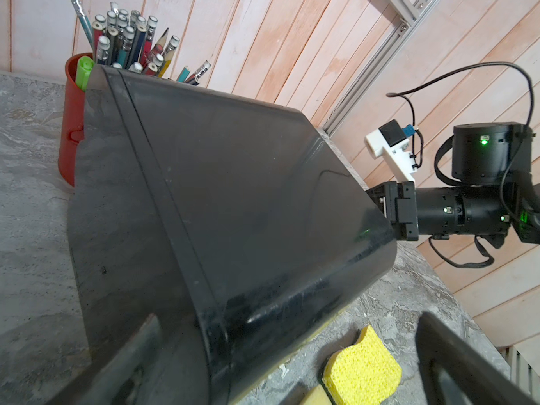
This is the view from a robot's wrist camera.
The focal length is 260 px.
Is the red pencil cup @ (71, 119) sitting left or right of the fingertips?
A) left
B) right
A) left
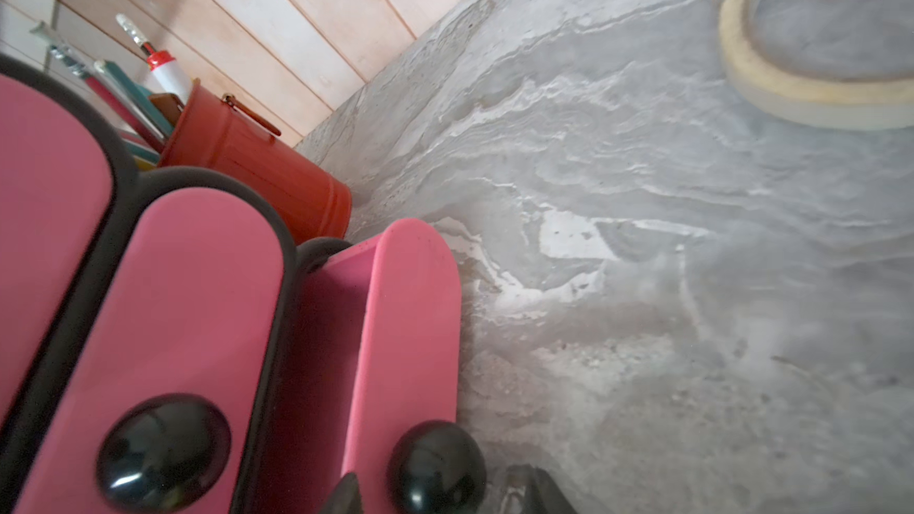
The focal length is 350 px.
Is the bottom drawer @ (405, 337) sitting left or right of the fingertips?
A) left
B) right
A) left
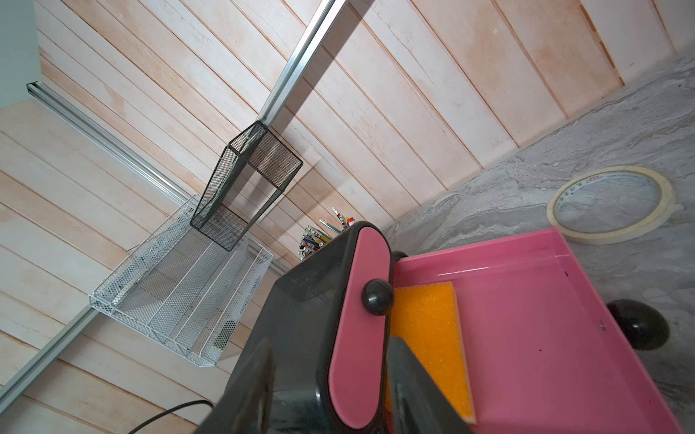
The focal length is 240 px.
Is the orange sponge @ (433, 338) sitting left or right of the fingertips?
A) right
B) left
A) right
